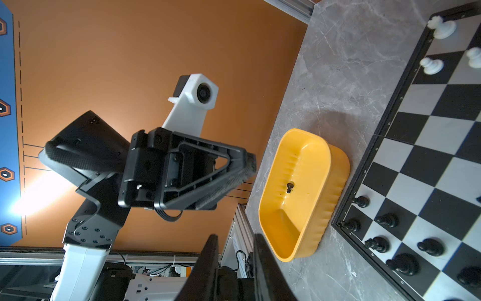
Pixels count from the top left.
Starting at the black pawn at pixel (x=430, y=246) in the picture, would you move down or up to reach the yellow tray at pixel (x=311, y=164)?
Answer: up
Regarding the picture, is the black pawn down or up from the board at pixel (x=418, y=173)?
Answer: down
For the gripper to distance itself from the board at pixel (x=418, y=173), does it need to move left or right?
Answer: left
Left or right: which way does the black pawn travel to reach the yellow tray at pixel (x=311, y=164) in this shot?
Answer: left
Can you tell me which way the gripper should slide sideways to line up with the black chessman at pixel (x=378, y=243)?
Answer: right
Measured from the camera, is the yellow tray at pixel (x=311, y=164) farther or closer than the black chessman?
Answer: farther
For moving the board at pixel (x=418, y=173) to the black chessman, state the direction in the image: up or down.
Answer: down
